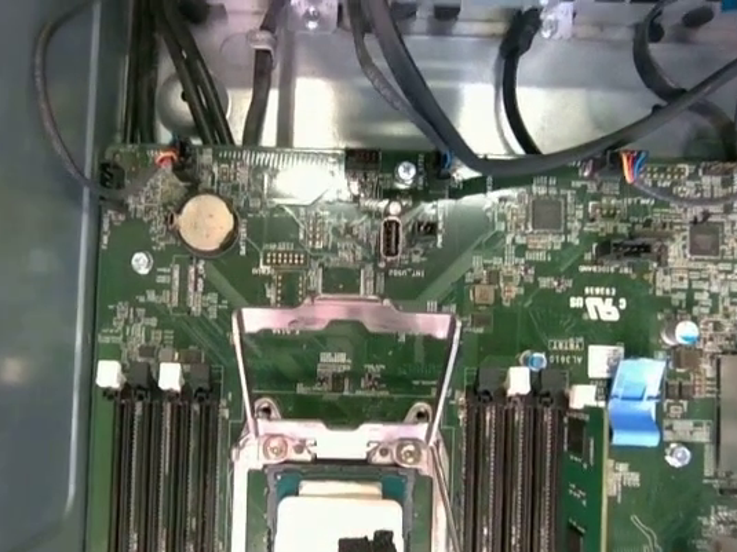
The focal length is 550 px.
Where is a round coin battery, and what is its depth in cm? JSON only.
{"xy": [204, 222], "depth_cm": 19.2}
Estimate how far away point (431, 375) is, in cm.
19.6
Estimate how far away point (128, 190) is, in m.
0.18
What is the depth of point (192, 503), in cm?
19.3
